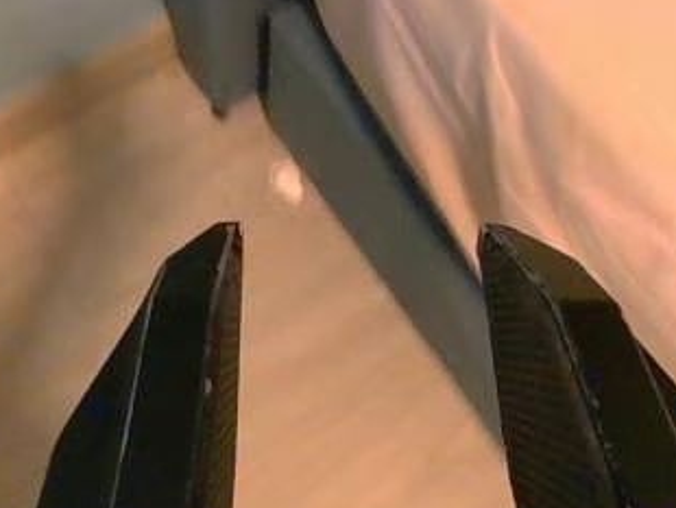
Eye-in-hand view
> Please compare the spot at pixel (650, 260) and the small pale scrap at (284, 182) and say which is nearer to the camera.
the spot at pixel (650, 260)
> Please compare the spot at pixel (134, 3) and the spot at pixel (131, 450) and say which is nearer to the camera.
the spot at pixel (131, 450)
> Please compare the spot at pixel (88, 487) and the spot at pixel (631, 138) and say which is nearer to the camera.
the spot at pixel (88, 487)
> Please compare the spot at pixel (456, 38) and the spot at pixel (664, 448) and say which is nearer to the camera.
the spot at pixel (664, 448)
